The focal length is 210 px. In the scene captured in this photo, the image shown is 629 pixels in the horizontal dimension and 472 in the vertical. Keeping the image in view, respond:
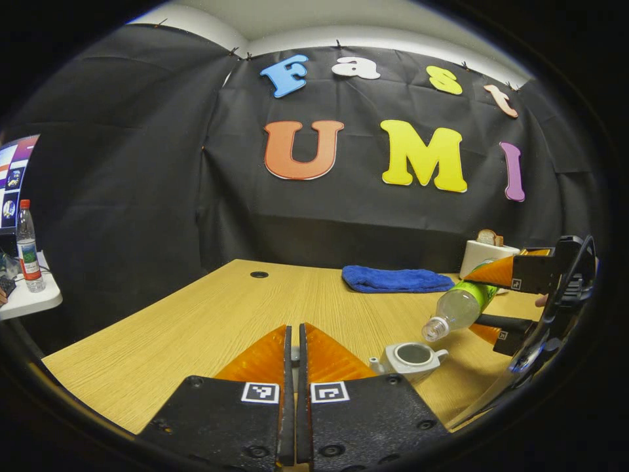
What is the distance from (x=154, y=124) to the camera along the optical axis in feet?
1.652

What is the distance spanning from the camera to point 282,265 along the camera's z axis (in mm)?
731

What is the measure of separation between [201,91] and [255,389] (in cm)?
113.3

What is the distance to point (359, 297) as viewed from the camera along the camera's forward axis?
1.551 ft

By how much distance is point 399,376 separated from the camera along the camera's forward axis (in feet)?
0.218

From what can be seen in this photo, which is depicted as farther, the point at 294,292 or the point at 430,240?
the point at 430,240

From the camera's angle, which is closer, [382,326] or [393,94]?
[382,326]

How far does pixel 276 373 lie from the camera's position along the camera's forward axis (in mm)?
80

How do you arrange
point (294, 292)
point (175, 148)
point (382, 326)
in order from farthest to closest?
1. point (175, 148)
2. point (294, 292)
3. point (382, 326)

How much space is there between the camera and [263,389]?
0.061 m

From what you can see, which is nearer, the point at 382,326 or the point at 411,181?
the point at 382,326

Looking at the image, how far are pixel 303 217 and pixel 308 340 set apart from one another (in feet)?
2.057

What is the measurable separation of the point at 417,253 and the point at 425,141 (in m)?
0.472

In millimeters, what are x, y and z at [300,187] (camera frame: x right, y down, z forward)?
(-49, -198, 736)

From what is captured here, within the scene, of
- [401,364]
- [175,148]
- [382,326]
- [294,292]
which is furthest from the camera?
[175,148]

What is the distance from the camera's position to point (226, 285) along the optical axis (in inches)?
18.63

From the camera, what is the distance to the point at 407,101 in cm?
63.6

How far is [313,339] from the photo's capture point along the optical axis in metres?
0.122

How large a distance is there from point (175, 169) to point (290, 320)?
74.0 centimetres

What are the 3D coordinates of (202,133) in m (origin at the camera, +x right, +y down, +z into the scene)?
(-0.475, -0.516, 0.714)

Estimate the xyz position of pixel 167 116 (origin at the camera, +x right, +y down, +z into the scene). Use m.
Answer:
(-0.562, -0.551, 0.542)

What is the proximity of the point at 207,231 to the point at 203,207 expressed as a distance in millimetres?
112

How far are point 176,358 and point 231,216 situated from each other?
0.679 metres
